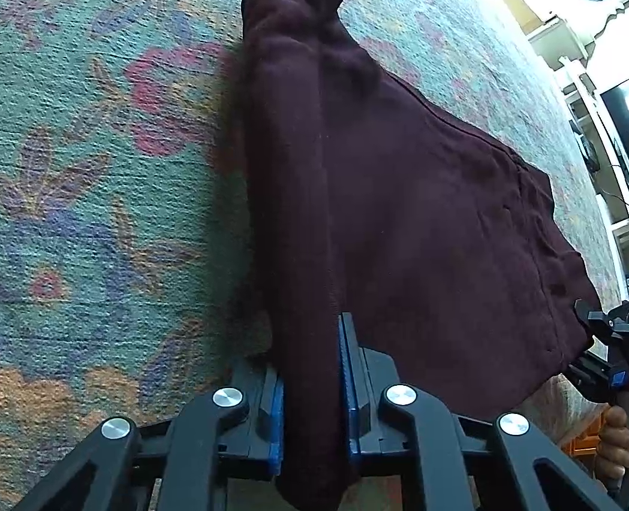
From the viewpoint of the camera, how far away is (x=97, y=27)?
0.095m

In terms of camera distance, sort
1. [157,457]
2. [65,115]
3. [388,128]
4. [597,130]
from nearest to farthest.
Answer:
[157,457] → [65,115] → [388,128] → [597,130]

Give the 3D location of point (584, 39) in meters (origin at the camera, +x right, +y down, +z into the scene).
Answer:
(1.720, -1.327, 1.529)

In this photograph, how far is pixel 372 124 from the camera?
6.60 inches

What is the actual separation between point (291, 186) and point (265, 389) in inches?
2.23

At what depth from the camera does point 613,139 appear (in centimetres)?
133.7

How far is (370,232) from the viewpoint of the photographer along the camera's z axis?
147 millimetres

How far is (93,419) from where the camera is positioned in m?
0.072

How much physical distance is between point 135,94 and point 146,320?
2.80 inches

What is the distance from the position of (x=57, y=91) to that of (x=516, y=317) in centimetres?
25.9

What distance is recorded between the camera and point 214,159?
11.4cm

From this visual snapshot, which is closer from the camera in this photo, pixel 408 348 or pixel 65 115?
pixel 65 115

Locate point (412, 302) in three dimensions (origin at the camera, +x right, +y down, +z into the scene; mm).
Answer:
(41, 20, 151)

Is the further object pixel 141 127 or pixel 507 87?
pixel 507 87

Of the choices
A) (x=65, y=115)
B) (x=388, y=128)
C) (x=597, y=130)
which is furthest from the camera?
(x=597, y=130)

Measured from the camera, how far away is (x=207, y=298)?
10.2cm

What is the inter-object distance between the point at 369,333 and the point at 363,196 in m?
0.056

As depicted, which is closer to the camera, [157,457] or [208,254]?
[157,457]

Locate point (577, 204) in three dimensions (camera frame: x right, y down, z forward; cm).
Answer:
(48.7, -8.6, 54.5)

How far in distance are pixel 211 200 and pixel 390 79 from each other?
0.458 ft

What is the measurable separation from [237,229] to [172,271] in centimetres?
2.6

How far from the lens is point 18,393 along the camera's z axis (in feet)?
0.200

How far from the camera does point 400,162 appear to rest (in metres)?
0.172
